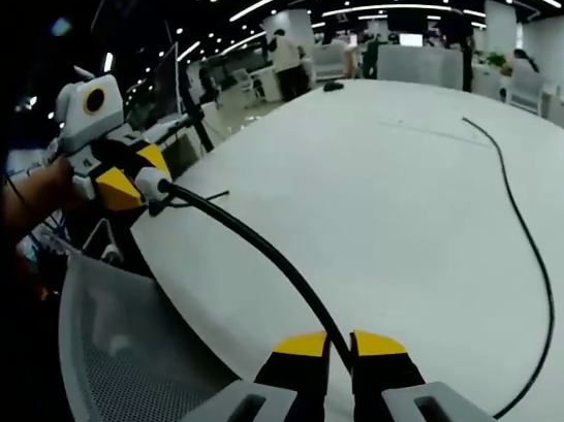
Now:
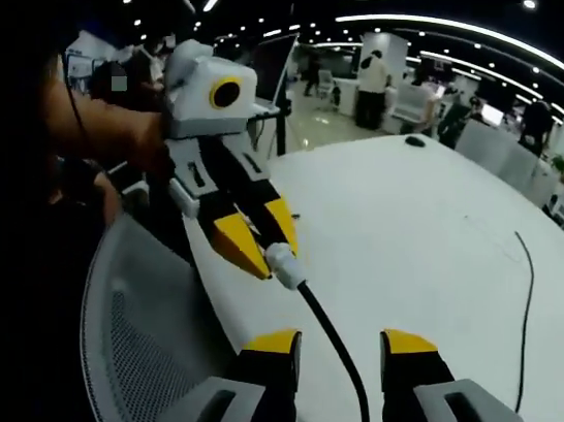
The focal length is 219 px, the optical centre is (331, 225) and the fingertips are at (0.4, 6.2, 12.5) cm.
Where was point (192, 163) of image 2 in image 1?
[85, 159]
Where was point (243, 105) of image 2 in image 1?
[112, 102]
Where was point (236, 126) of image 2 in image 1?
[114, 121]
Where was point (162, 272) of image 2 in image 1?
[123, 292]
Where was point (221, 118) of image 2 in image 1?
[99, 119]
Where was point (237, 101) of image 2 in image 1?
[105, 101]
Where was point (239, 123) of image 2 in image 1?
[115, 118]
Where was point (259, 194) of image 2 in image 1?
[134, 150]
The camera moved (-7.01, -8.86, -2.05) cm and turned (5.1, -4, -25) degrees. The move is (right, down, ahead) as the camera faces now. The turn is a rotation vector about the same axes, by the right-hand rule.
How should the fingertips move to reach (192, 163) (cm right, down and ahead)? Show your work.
In image 1: (85, 159)
Lens distortion: too large to triangulate
Estimated depth: about 13.5 cm
Right of the camera: about -10.4 cm
Down from the camera: about -4.7 cm
From the fingertips = (right, down, depth) - fingertips = (-10.4, -4.7, 13.5) - (0.4, 6.2, 12.5) = (-10.8, -10.9, 1.0) cm
Between the fingers? no
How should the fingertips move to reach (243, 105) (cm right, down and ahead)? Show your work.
In image 1: (112, 102)
Lens distortion: too large to triangulate
Estimated depth: about 15.0 cm
Right of the camera: about -7.3 cm
Down from the camera: about -9.9 cm
From the fingertips = (right, down, depth) - fingertips = (-7.3, -9.9, 15.0) - (0.4, 6.2, 12.5) = (-7.7, -16.1, 2.5) cm
Between the fingers? no
